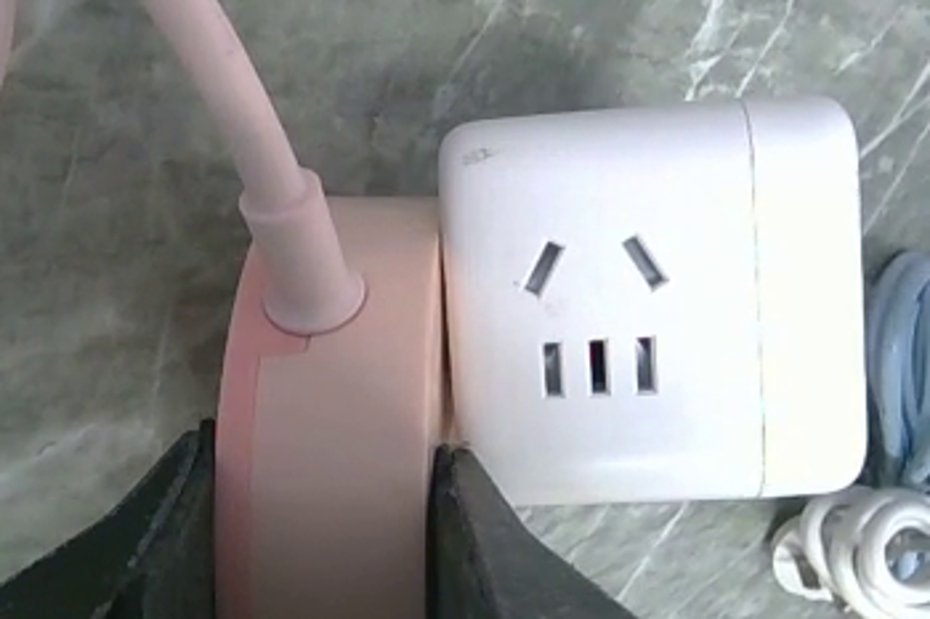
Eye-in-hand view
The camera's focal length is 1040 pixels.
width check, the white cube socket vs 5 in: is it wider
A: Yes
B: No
B
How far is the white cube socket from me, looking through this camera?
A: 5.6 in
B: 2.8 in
A
